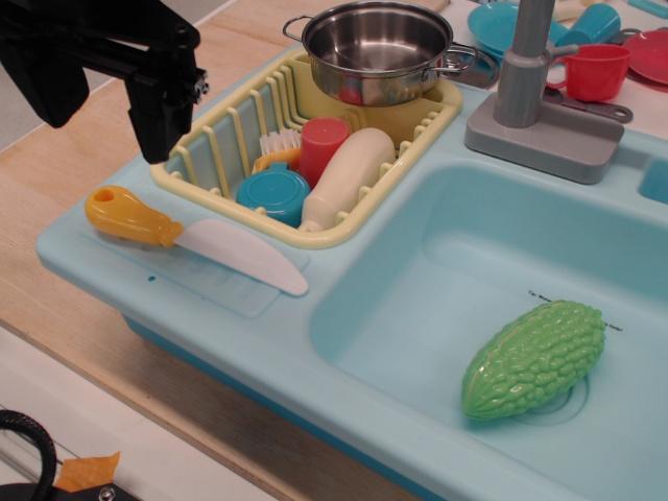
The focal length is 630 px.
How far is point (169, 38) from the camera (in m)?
0.234
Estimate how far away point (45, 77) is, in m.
0.276
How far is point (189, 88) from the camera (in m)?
0.249
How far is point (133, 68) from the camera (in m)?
0.253
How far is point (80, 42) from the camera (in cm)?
25.8
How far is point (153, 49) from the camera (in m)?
0.247
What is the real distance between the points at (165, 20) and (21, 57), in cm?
6.7
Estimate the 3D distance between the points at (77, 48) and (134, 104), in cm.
3.2
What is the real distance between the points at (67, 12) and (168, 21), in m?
0.036
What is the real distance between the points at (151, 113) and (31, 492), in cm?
16.7
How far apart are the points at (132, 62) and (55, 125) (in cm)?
6.6
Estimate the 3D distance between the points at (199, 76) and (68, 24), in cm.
5.0
